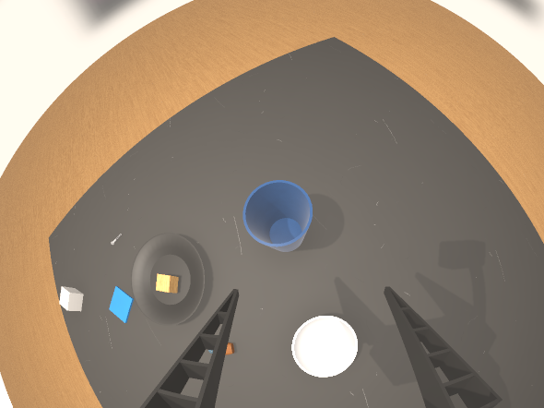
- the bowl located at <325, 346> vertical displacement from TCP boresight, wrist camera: 170 mm down
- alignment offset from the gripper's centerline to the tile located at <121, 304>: 323 mm left / 159 mm down
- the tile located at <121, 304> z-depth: 318 mm
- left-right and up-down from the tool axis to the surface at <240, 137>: 111 mm left / 88 mm up
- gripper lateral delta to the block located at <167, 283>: 201 mm left
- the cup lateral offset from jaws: 34 mm left
